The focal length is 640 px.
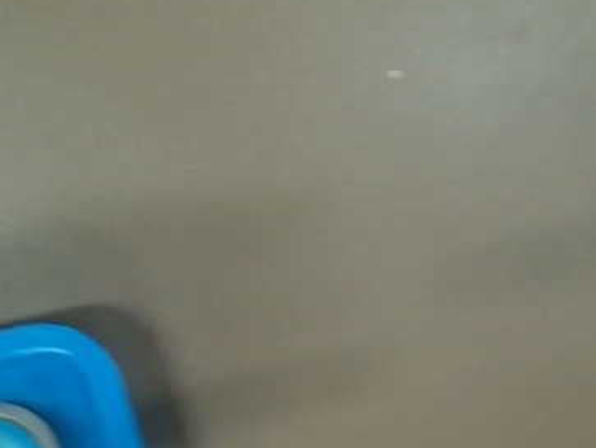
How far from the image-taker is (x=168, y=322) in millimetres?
358

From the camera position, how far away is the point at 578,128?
0.35 meters

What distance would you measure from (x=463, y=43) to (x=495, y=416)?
0.708ft

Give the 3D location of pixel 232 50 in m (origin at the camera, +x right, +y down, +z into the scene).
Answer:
(-0.033, -0.089, 0.342)

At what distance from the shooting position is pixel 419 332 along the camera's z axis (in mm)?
359

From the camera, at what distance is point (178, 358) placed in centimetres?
36.1

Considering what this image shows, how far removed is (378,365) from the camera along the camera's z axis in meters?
0.36

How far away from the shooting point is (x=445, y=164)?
34.8 centimetres

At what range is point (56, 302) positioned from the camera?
35.7 cm

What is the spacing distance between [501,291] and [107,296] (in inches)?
8.68

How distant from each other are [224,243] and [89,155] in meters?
0.08

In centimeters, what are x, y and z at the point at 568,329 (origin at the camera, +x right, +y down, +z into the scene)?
(16.1, 6.2, 35.9)

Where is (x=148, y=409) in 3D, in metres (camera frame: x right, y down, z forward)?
(-0.084, 0.106, 0.364)

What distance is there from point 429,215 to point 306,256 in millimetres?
72

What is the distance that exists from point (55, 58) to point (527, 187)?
258 millimetres

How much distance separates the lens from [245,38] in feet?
1.12

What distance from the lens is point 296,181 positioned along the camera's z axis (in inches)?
13.76

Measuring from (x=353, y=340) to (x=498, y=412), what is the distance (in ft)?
0.33
